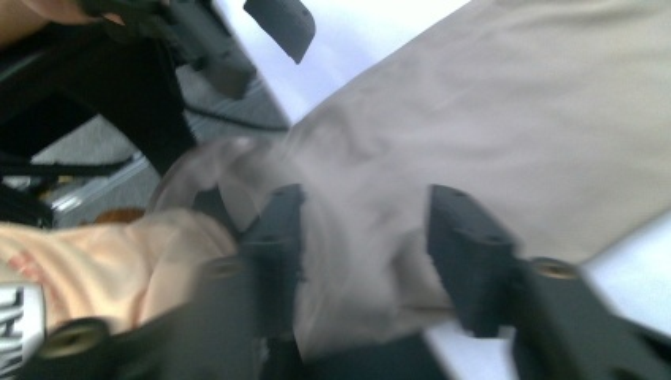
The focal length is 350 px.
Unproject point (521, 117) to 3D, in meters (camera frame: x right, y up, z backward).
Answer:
(0.108, 0.041, -0.197)

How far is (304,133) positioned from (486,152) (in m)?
0.117

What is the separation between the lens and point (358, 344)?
17.4cm

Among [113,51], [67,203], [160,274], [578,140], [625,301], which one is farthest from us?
[67,203]

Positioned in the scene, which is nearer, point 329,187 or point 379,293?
point 379,293

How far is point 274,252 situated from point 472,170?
0.152m

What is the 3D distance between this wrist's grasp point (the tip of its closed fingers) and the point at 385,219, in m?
0.081

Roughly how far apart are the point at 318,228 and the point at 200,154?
28.4 centimetres

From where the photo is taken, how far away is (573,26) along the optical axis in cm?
22.2

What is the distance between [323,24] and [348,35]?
32 mm

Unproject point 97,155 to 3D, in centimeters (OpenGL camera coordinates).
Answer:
(-87.2, 12.3, -125.3)

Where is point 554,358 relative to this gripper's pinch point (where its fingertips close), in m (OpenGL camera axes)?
(0.024, -0.019, 0.062)

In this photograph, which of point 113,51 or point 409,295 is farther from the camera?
point 113,51

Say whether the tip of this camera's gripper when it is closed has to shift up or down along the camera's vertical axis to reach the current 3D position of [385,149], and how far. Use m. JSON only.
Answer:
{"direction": "up", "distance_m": 0.031}

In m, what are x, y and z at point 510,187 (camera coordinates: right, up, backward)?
(0.091, 0.001, -0.179)

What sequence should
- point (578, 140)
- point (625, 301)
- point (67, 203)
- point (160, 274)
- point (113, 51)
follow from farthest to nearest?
point (67, 203), point (113, 51), point (160, 274), point (578, 140), point (625, 301)

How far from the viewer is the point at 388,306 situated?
171 mm

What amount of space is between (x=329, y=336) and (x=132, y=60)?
33.1 centimetres

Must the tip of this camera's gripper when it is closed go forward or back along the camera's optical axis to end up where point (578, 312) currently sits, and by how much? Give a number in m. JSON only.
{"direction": "back", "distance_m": 0.058}

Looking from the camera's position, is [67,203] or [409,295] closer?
[409,295]

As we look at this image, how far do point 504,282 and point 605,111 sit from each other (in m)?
0.172

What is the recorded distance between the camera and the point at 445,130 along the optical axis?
0.209 metres

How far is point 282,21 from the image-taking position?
0.529 feet

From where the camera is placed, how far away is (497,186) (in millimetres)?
181

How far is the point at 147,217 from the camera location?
0.329 metres

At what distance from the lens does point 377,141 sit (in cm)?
21.9

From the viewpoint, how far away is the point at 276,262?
69 millimetres
